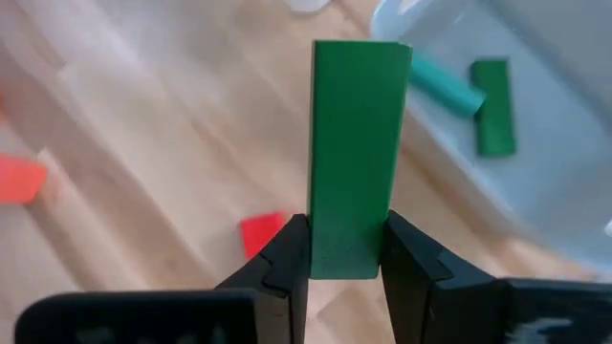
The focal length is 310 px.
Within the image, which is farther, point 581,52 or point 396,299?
point 581,52

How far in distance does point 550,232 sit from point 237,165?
0.799 ft

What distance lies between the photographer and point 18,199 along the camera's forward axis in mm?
241

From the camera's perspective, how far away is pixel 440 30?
25.7cm

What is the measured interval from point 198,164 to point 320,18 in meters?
0.163

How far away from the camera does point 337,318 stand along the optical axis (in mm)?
239

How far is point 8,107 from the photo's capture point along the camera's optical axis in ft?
0.866

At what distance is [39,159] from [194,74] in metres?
0.149

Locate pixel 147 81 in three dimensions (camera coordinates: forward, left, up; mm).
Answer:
(264, 142, 78)

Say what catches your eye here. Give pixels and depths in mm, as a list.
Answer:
- green block (354, 154): 88 mm

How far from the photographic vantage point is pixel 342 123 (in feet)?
0.280

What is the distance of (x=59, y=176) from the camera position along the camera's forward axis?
25.6 centimetres

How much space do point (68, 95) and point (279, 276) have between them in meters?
0.299

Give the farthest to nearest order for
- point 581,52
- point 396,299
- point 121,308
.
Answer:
point 581,52
point 396,299
point 121,308

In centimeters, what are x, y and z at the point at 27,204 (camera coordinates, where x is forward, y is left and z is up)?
(25.4, 23.7, -2.6)

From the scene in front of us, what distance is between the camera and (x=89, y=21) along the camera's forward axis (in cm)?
27.1

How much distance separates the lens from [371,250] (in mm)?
94

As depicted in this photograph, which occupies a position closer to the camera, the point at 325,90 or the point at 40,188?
the point at 325,90
